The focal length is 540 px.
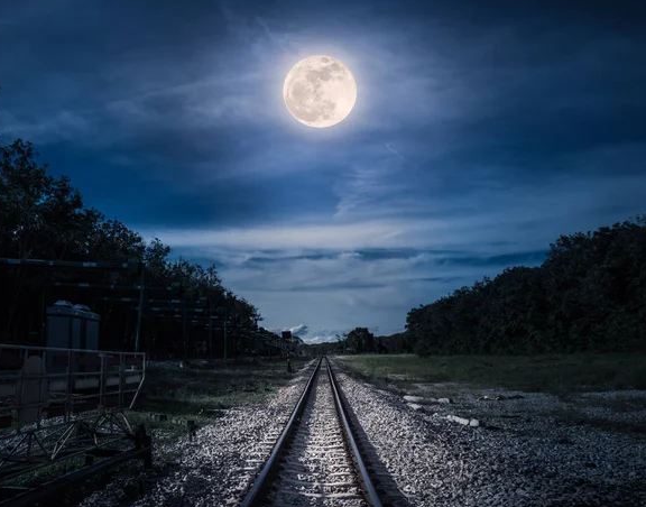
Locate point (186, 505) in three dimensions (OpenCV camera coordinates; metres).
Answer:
(-1.59, 2.94, 6.34)

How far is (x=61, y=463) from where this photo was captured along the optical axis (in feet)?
28.3

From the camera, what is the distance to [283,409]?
1680 cm

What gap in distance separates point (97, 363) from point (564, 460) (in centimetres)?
773

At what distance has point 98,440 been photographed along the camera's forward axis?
28.4 feet

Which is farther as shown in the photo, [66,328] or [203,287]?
[203,287]

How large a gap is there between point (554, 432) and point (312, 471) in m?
6.82

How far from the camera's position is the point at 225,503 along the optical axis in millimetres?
6363

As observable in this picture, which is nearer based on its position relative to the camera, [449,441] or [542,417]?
[449,441]

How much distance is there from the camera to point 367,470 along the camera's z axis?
7.99 meters

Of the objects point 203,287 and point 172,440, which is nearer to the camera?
point 172,440

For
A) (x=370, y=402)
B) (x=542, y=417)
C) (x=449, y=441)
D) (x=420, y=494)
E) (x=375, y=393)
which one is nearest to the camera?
(x=420, y=494)

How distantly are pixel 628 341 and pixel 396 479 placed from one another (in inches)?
1582

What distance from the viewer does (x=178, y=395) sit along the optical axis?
2041 centimetres

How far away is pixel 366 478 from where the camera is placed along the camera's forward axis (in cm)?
717

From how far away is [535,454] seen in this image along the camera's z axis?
30.9 ft

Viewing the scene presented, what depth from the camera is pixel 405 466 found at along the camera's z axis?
8431 mm

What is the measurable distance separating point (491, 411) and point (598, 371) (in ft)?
48.3

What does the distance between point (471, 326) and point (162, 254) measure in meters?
40.8

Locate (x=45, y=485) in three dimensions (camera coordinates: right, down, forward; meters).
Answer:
(-3.07, 2.57, 6.00)

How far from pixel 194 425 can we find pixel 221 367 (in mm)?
38331

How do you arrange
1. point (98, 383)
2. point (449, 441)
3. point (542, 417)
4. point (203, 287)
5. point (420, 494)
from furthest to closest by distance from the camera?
point (203, 287) → point (542, 417) → point (449, 441) → point (98, 383) → point (420, 494)

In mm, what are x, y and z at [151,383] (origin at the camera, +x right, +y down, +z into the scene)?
(-7498, 5683, 23774)
